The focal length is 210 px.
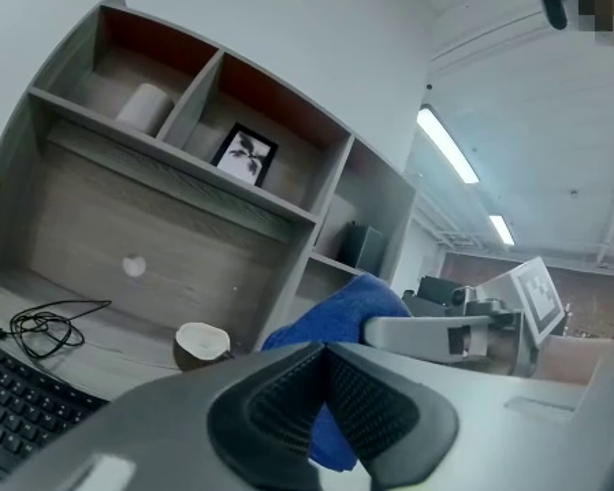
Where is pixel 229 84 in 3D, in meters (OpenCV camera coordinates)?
(-0.175, -0.350, 0.368)

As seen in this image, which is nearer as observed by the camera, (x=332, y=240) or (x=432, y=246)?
(x=332, y=240)

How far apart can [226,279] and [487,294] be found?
47.7cm

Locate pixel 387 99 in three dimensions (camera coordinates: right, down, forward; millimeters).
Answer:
(304, -568, 657)

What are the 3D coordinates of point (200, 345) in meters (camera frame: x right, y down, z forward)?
(-0.182, 0.169, 0.312)

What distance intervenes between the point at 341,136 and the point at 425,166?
3.059m

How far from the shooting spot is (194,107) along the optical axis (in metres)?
0.324

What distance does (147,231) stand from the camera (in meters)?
0.381

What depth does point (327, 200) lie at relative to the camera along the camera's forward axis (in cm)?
40.0

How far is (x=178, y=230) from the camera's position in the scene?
0.410 metres

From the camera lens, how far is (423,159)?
263.3 cm

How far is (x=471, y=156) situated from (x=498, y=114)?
31.44 inches

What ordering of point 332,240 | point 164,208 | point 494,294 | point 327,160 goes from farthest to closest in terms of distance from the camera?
point 332,240 → point 327,160 → point 164,208 → point 494,294

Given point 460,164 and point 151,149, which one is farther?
point 460,164

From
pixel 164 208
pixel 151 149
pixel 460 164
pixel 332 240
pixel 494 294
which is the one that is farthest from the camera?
pixel 460 164

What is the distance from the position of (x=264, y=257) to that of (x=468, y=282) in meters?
5.936

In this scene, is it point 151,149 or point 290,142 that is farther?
point 290,142

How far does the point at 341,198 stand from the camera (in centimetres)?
57.9

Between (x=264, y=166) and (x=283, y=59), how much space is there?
14.74 inches

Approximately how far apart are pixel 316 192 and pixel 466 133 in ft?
8.393

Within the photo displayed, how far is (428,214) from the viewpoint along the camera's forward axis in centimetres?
417.4

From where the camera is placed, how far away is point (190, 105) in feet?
0.986

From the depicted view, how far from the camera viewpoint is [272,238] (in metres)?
0.498
